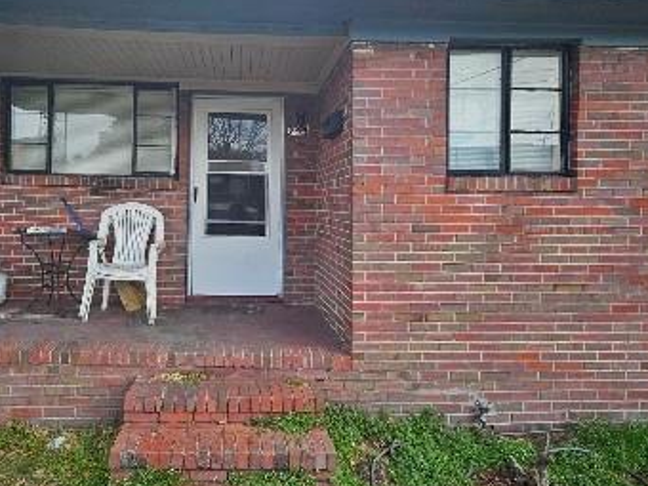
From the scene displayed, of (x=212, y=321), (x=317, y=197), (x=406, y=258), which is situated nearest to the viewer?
(x=406, y=258)

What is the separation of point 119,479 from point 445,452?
72.0 inches

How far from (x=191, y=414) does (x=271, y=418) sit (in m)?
0.45

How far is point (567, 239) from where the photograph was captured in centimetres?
372

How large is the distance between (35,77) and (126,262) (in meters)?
1.97

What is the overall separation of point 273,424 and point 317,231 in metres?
2.37

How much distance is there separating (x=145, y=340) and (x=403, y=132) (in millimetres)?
2260

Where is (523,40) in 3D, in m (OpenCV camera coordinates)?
(1.29, -1.34, 3.61)

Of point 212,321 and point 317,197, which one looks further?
point 317,197

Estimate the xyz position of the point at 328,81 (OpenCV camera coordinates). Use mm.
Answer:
(24, -1402, 4542)

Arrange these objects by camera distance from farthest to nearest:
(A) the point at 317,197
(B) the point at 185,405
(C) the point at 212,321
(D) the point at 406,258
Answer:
(A) the point at 317,197
(C) the point at 212,321
(D) the point at 406,258
(B) the point at 185,405

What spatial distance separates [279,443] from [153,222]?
2.63m

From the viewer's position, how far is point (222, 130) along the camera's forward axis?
16.8 ft

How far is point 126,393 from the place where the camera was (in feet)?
10.4

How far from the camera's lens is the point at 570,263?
3735 millimetres

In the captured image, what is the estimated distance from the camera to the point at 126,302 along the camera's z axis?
462 cm

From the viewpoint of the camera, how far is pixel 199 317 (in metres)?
4.48

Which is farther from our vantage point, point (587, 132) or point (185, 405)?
point (587, 132)

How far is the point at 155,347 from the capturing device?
11.5 feet

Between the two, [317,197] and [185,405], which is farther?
[317,197]

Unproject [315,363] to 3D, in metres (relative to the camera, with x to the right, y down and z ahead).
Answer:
(-0.07, 0.76, 3.51)

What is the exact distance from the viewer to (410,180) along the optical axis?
11.6 feet

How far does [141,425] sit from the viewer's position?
2933mm
